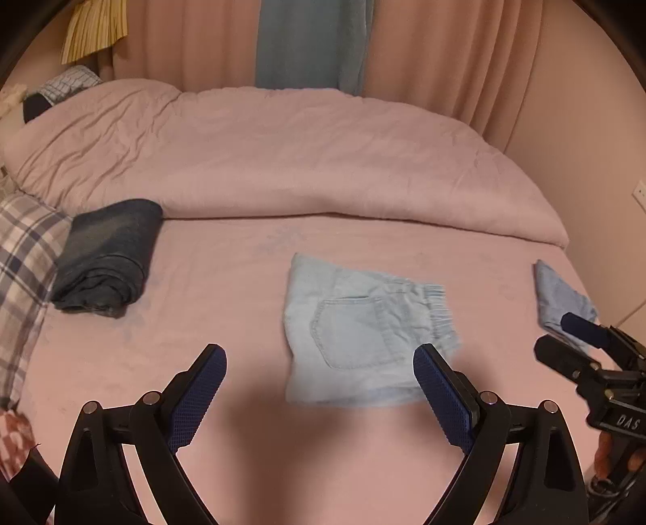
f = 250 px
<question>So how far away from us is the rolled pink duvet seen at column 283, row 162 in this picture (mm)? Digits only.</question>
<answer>425</answer>
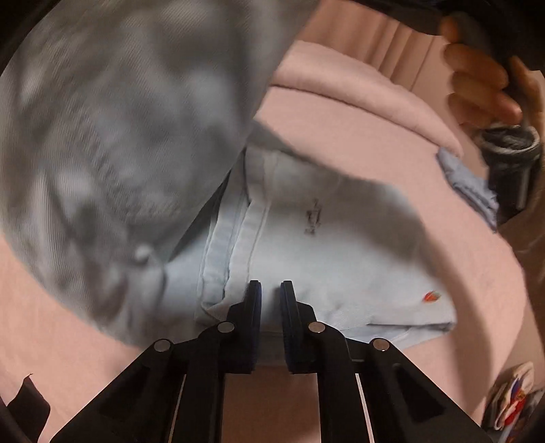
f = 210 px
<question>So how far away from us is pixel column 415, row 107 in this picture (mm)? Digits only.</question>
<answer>449</answer>
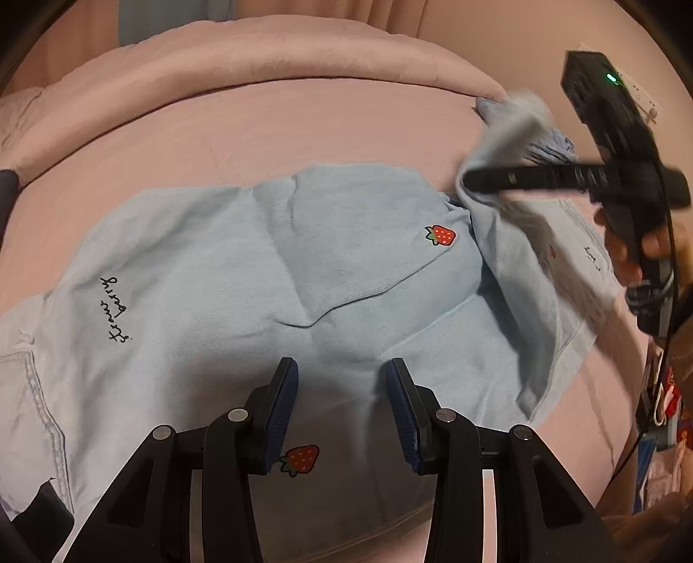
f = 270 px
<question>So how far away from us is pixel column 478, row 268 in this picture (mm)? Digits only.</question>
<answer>145</answer>
